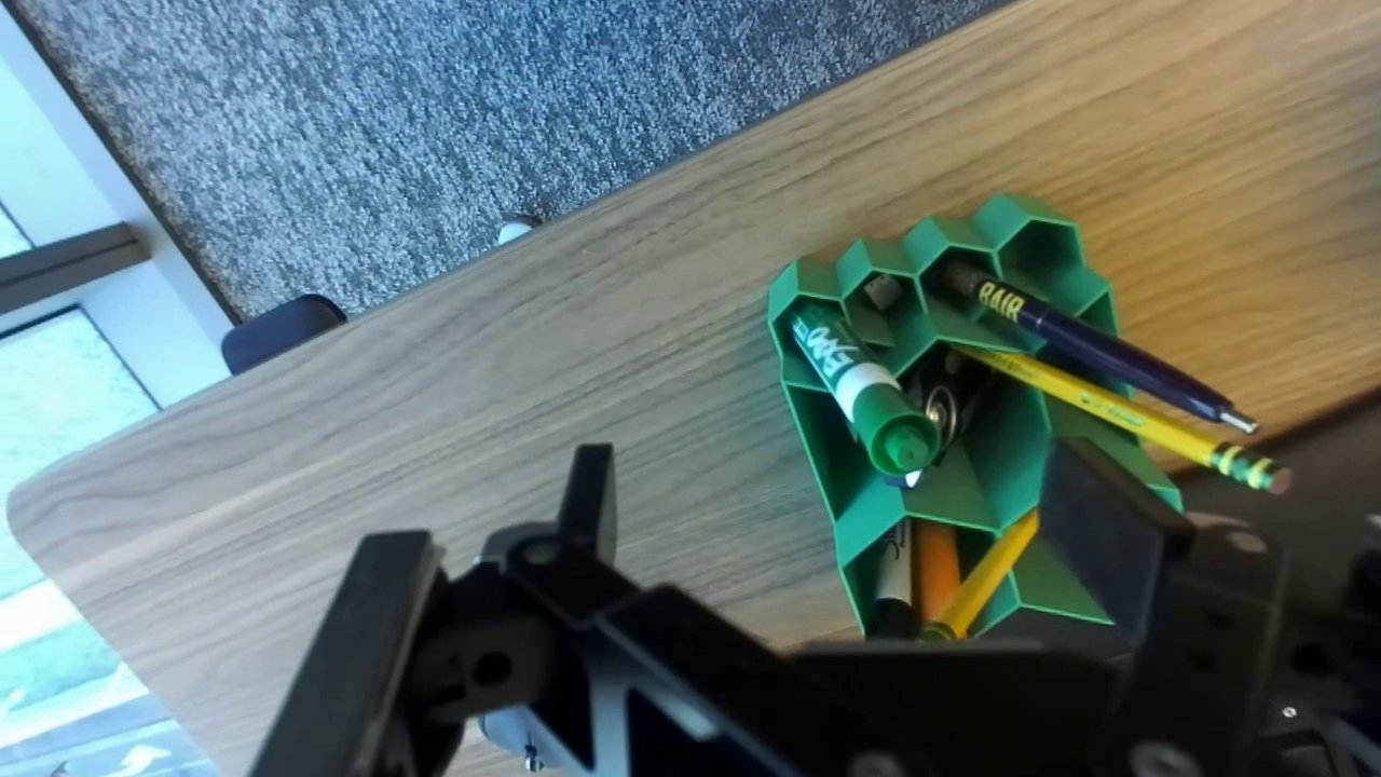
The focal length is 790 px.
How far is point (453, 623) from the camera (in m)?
0.109
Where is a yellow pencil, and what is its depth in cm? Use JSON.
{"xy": [1225, 457], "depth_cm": 18.4}
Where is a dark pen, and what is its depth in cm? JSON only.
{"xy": [1109, 354], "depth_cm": 21.0}
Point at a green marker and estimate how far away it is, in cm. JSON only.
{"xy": [899, 435], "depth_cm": 19.5}
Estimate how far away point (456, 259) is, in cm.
111.0
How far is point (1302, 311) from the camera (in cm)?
28.9
